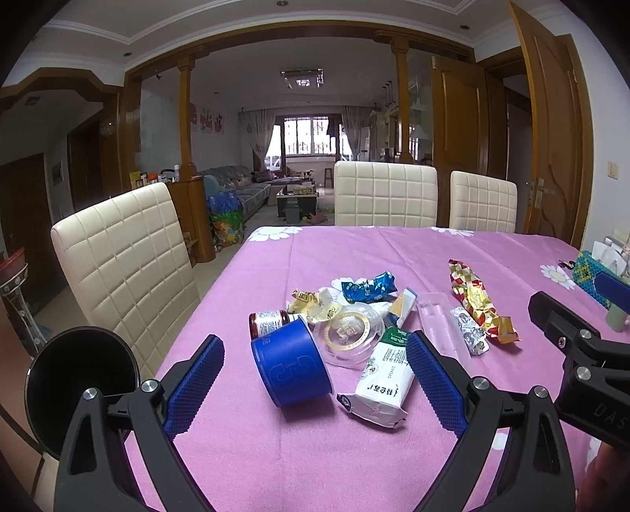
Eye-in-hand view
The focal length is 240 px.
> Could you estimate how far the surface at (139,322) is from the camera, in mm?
roughly 431 millimetres
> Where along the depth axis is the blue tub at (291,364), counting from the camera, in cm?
roughly 19.1 centimetres
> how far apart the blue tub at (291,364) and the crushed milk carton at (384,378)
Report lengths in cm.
roughly 8.5 centimetres
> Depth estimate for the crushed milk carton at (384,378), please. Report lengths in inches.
roughly 7.8 inches
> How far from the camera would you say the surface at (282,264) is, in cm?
roughly 48.9 centimetres
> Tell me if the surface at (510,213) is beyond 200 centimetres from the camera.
no
